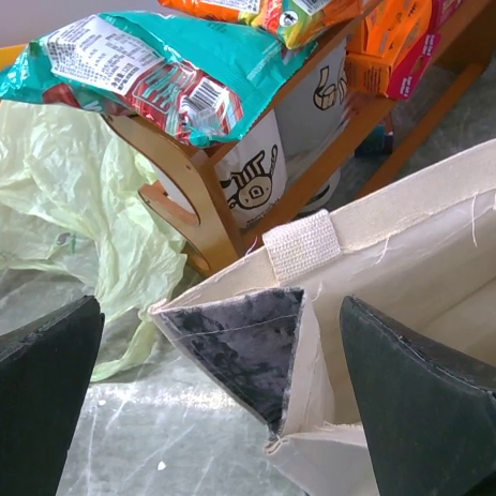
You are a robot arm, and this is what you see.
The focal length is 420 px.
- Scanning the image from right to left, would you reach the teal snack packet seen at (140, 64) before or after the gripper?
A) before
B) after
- B)
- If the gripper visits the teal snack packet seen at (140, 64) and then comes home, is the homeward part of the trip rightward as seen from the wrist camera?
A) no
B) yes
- B)
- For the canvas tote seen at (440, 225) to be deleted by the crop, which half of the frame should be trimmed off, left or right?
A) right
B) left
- A)
